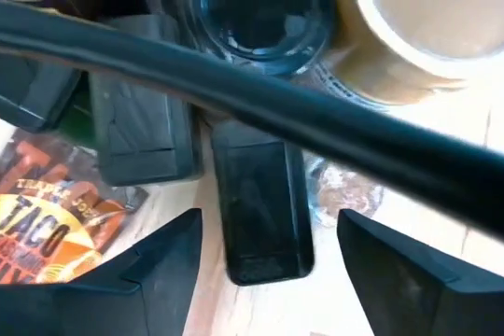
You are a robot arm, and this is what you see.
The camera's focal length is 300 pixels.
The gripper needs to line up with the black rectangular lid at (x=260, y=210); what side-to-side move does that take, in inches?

0.2 inches left, approximately.

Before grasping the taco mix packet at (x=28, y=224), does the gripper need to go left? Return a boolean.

true

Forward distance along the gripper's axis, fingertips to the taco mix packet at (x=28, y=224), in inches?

It's 1.8 inches.

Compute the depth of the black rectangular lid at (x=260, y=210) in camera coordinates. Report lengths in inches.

Estimated at 4.0 inches.

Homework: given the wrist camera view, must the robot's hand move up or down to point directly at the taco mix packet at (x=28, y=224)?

Nudge it down.

